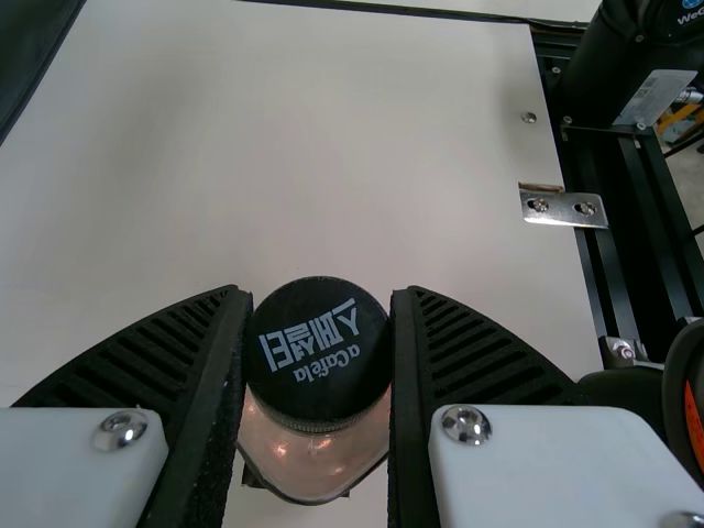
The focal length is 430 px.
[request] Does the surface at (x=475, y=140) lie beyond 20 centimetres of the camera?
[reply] Yes.
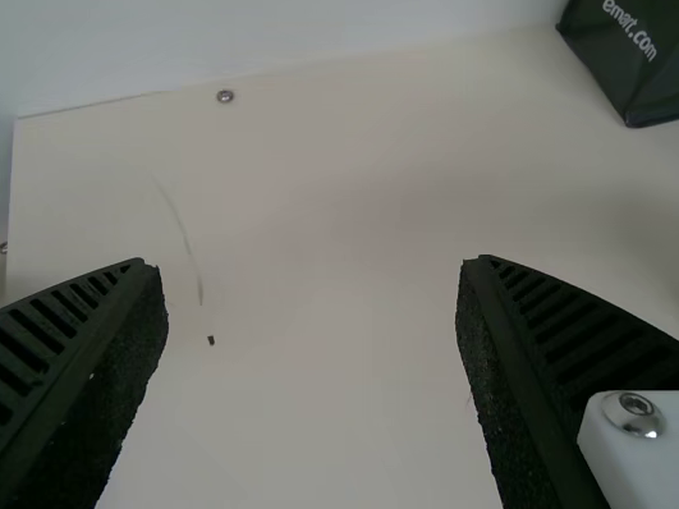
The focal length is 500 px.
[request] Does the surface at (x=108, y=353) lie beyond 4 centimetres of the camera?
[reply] Yes.
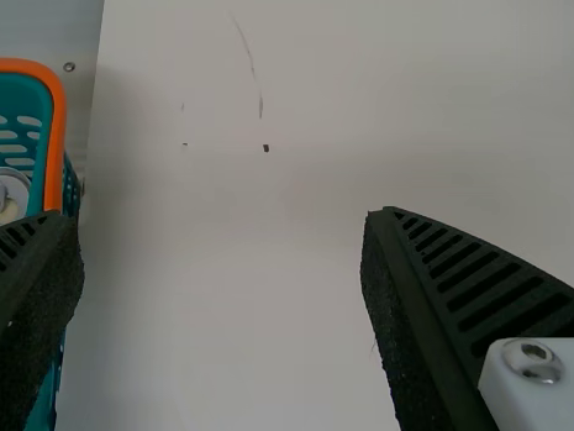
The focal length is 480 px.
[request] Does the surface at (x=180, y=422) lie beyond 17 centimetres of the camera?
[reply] Yes.
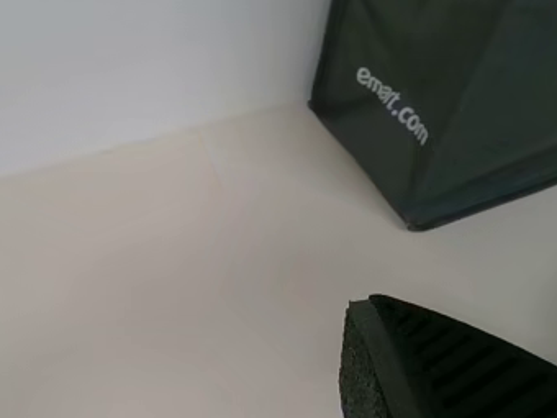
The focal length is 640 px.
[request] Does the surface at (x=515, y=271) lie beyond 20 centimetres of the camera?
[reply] Yes.
